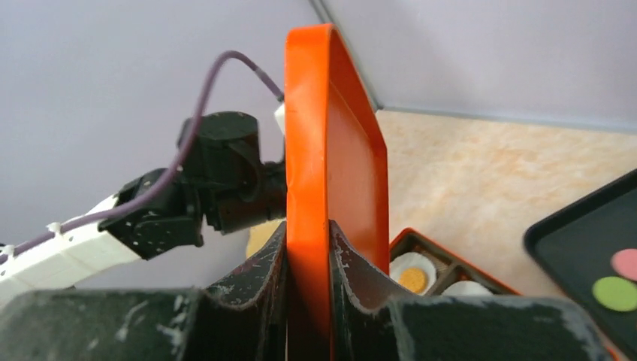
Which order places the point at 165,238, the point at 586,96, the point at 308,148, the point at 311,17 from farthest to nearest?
the point at 311,17, the point at 586,96, the point at 165,238, the point at 308,148

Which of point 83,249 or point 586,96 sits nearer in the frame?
point 83,249

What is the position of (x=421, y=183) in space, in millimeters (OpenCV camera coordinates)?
(226, 1, 712)

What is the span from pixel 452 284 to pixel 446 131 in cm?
39.6

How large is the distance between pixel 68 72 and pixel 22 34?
7.6 centimetres

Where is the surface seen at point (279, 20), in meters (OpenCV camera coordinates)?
(-0.097, -0.393, 0.786)

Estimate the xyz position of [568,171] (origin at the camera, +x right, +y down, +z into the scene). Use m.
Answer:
(0.430, -0.018, 0.554)

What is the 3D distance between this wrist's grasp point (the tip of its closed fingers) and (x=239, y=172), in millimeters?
158

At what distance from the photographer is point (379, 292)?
0.074 metres

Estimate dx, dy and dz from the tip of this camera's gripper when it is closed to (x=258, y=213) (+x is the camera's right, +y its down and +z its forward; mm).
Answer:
(-56, 11, 178)

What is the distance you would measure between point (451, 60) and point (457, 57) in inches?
0.69

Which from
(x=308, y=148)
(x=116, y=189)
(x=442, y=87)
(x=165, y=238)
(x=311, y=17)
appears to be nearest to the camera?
(x=308, y=148)

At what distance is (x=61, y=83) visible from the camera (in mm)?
580

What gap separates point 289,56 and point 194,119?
0.627ft

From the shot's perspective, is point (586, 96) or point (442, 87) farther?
point (442, 87)

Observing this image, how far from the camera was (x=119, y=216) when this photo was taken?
11.65 inches

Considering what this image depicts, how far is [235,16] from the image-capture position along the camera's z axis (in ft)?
2.379

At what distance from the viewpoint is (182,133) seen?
28.2 centimetres

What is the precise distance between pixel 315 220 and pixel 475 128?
0.728 m

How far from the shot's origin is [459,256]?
51.1cm

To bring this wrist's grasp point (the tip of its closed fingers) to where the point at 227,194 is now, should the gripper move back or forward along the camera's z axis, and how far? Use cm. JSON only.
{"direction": "forward", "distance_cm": 15.9}

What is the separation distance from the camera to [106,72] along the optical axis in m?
0.614

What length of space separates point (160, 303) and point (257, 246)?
78.2cm

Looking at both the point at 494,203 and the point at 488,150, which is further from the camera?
the point at 488,150

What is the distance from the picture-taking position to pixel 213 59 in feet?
2.367

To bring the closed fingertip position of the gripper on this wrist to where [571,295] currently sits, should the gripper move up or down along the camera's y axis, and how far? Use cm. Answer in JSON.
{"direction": "down", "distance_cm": 13.1}

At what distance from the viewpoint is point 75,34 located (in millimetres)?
574
